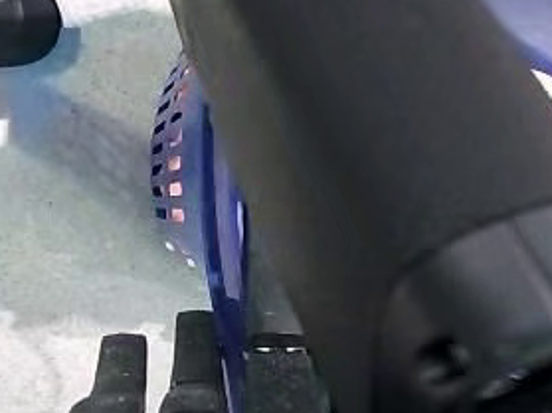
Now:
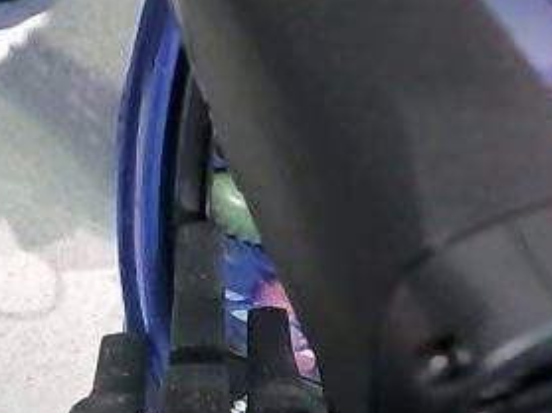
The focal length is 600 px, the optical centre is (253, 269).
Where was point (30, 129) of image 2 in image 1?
[63, 185]
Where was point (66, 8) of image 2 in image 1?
[87, 64]
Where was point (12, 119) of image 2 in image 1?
[45, 177]
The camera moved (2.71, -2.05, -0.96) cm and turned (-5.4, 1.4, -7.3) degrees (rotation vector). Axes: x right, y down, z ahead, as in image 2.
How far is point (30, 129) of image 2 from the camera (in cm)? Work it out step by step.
Match in image 1: (63, 185)
Lens distortion: small
Corrected for the turn = (63, 185) rotated by (5.4, -1.4, 7.3) degrees = (59, 100)
Parallax in x = 59 - 30 = 29 px
Pixels from centre = 59 - 253 = -194 px
Depth = (focal length · move right - pixels from centre · move ahead) / parallax = (600 · 2.71 - (-194) · (-0.96)) / 29 = (1626 - 186.24) / 29 = 1439.76 / 29 = 49.6 cm
